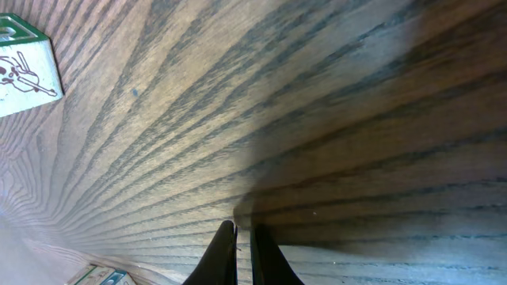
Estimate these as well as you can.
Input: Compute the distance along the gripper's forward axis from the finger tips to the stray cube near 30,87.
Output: 4.0 centimeters
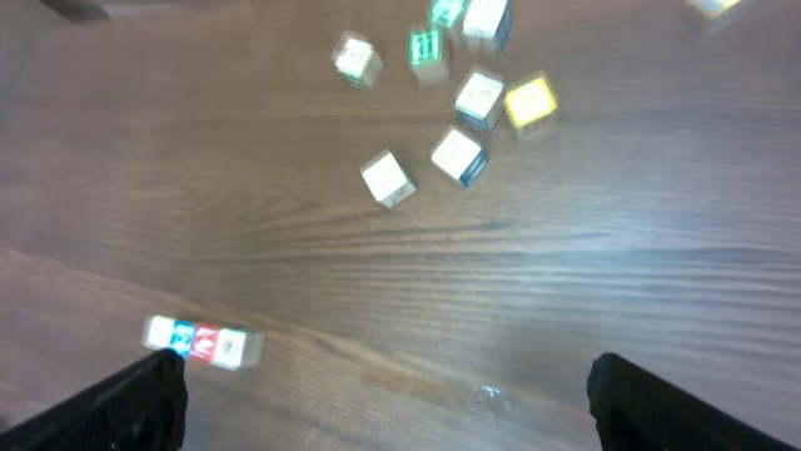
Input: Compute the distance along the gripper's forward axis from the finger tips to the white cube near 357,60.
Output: 33.9 centimeters
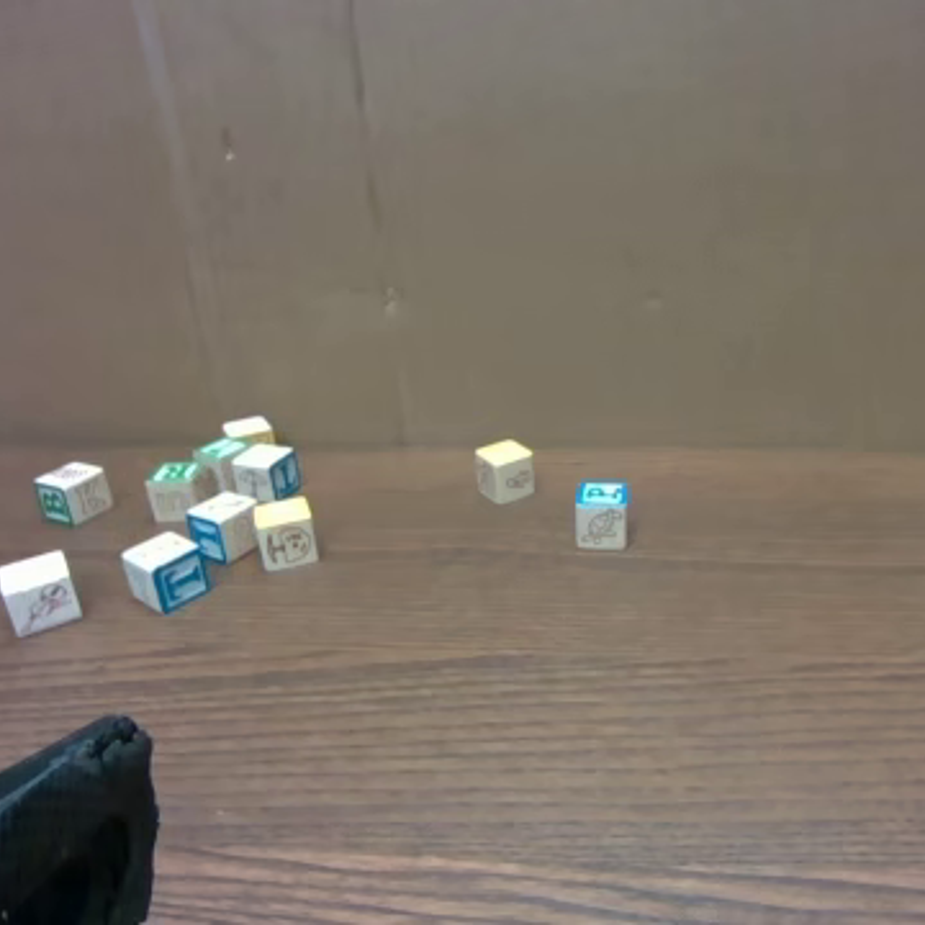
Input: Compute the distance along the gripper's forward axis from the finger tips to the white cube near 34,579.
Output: 28.6 centimeters
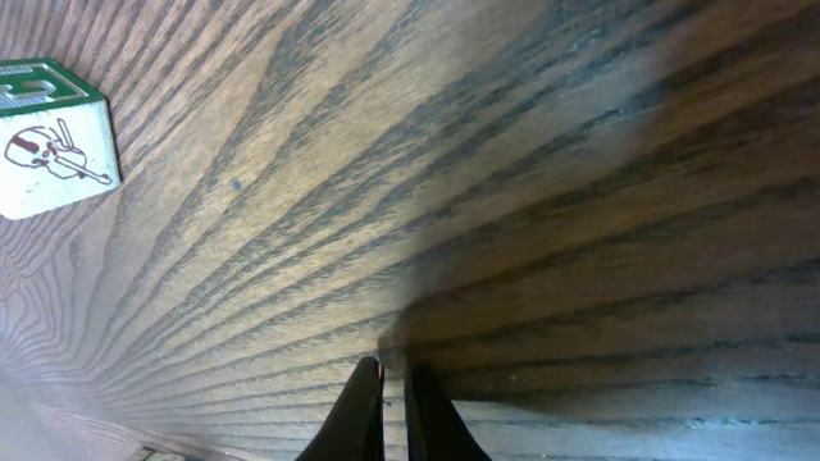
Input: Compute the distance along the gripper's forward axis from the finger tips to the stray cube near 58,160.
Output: 3.8 centimeters
